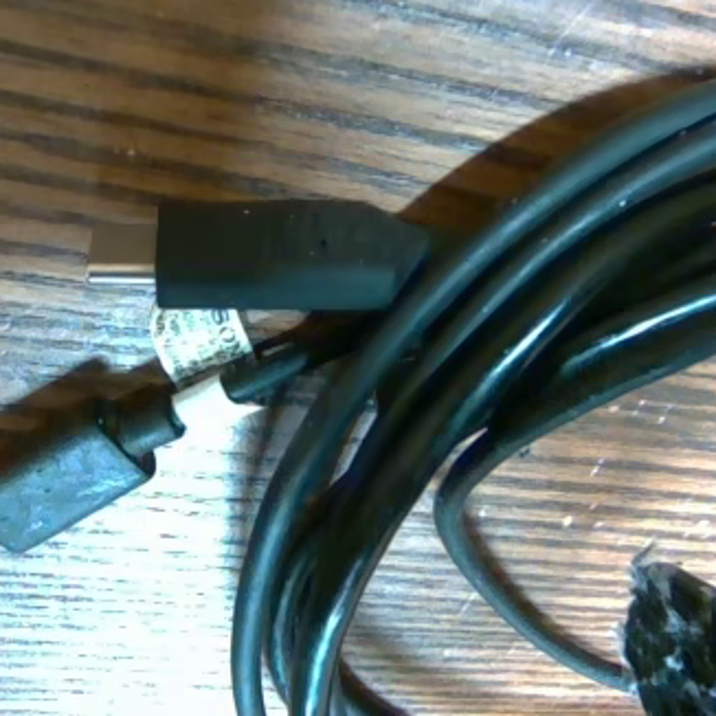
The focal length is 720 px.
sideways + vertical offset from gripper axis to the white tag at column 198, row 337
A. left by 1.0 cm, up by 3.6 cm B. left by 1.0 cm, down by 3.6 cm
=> A.
